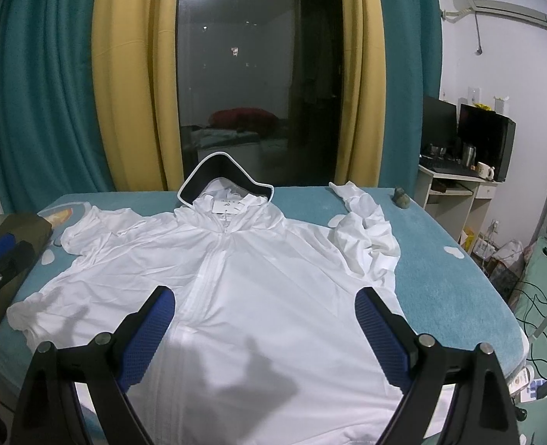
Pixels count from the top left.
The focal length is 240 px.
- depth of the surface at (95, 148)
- 60.5 cm
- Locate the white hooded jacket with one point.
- (267, 286)
